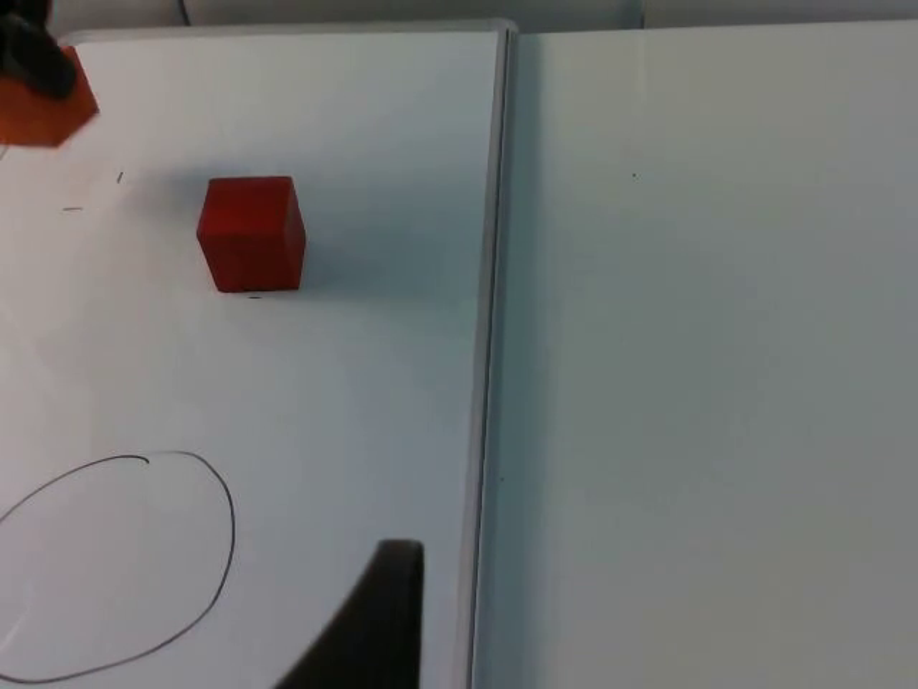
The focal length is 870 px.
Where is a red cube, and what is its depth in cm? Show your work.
Pixel: (251, 234)
Opposite edges: (251, 177), (251, 290)
Size in the image = 290 − 177 = 113 px
Physical size ≈ 6.8 cm
Distance from the camera = focal length × physical size ÷ size in the image = 870 × 6.8 ÷ 113 = 52.4 cm
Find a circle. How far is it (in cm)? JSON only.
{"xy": [116, 567], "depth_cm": 42.7}
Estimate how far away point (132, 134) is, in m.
0.67
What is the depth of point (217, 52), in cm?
73.7
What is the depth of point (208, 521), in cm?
44.0
